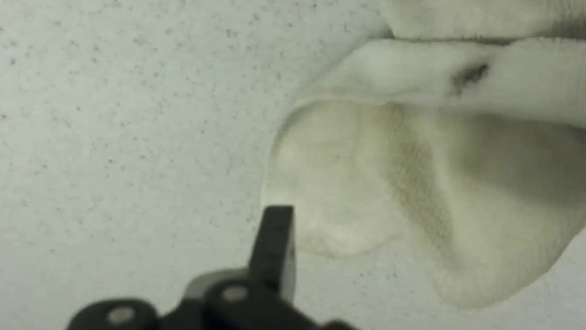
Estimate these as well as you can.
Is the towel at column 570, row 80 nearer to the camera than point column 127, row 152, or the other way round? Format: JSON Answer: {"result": "towel at column 570, row 80"}
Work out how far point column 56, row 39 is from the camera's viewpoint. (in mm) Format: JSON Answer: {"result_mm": 280}
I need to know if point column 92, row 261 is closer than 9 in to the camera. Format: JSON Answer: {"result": false}
